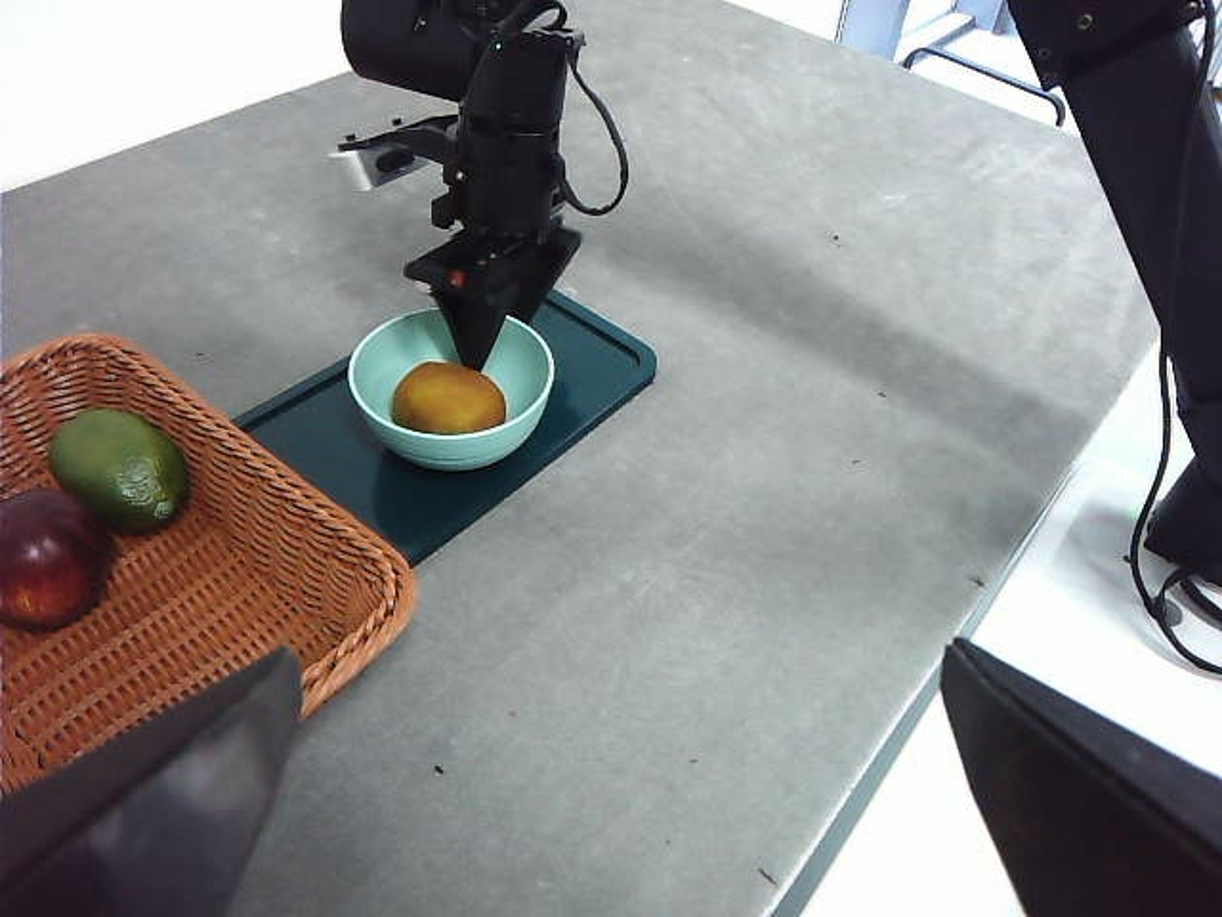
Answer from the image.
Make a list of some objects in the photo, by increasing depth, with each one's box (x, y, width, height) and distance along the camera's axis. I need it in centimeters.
- dark red apple: [0, 489, 113, 141]; 41.0 cm
- green avocado: [50, 409, 139, 126]; 44.7 cm
- brown wicker basket: [0, 334, 414, 459]; 46.8 cm
- orange-brown fruit: [391, 361, 115, 73]; 51.2 cm
- mint green bowl: [348, 308, 206, 162]; 55.2 cm
- dark teal tray: [237, 292, 420, 272]; 55.6 cm

